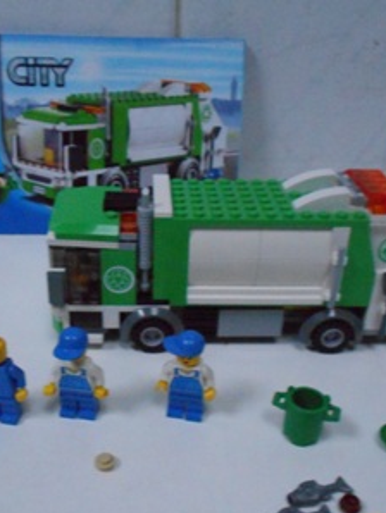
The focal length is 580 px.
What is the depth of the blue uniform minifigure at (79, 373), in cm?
24.4
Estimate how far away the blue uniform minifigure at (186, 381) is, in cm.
24.4
